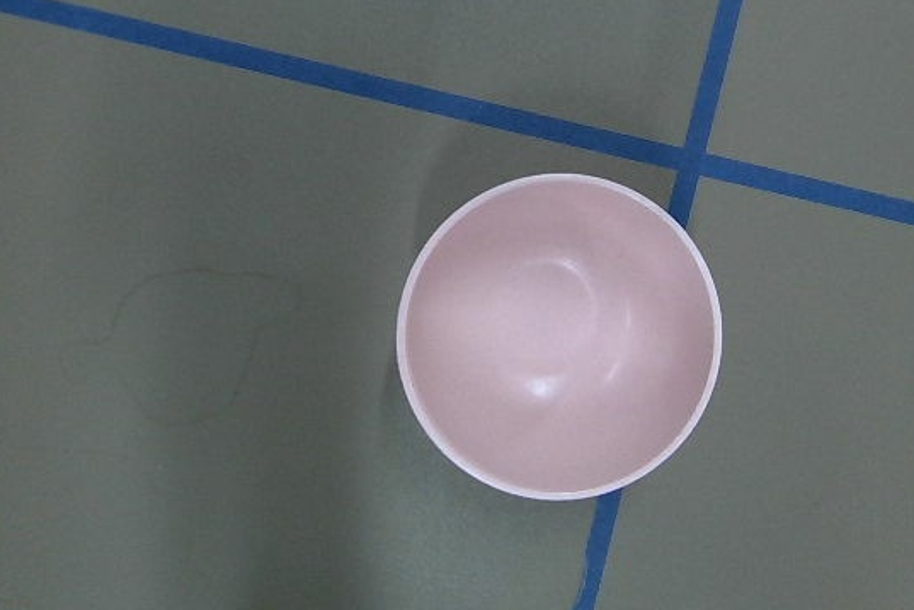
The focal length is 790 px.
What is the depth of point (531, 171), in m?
0.354
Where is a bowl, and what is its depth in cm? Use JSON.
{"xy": [560, 314], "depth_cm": 34.8}
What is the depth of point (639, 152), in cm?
35.4
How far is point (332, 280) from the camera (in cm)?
35.2
